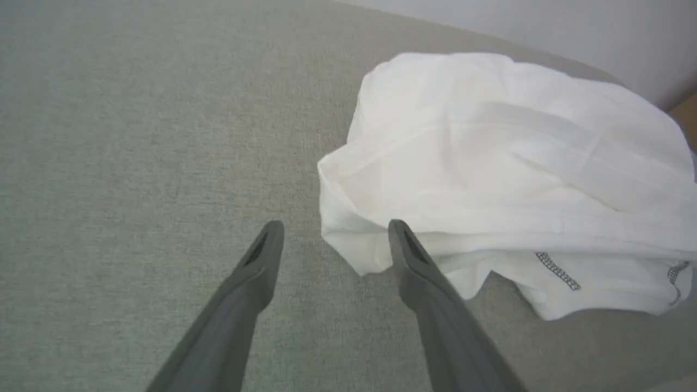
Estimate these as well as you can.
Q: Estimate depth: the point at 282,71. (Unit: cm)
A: 23.6 cm
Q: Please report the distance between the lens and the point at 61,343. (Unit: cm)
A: 12.6 cm
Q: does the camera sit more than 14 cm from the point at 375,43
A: Yes
